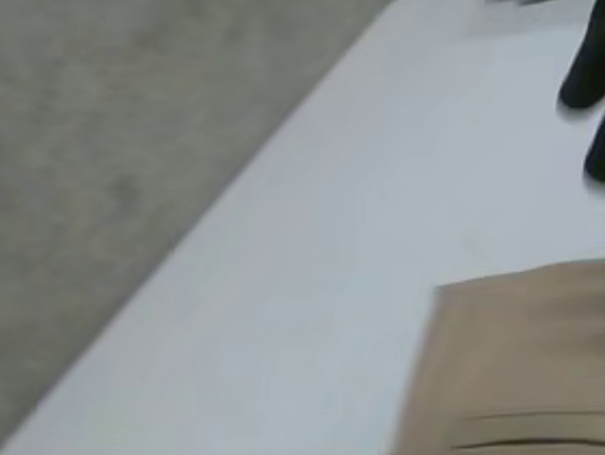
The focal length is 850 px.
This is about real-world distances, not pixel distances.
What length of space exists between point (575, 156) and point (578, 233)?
0.250ft

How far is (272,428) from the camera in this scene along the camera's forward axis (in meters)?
0.475

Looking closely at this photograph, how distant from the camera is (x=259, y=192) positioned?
76.4cm

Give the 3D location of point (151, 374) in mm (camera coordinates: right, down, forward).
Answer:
(-107, 104, 613)

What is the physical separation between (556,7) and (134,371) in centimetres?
44.3

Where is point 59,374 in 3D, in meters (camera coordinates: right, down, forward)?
(-0.200, 0.120, 0.709)

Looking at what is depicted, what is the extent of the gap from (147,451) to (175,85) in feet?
1.227

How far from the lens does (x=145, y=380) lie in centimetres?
61.2

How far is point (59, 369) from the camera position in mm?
709

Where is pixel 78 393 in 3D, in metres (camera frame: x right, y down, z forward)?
(-0.172, 0.127, 0.662)

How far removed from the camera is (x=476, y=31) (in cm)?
74.6

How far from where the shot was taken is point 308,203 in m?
0.680

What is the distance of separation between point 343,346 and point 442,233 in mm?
95

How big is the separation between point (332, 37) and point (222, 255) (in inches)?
13.28

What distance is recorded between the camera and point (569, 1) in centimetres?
67.5

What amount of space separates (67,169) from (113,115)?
2.60 inches

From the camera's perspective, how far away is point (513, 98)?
0.608m

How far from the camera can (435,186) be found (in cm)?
57.8
